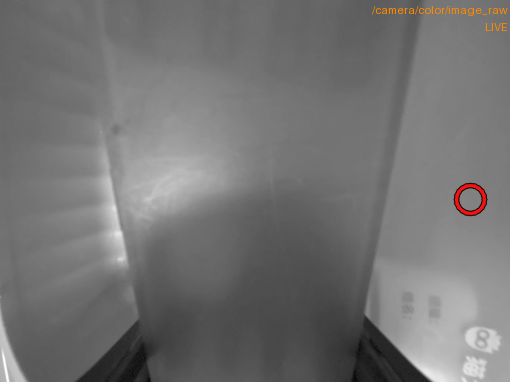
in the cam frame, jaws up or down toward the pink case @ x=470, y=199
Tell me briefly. Up, in the camera frame.
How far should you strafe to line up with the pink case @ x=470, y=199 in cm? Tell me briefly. It's 8 centimetres to the right.
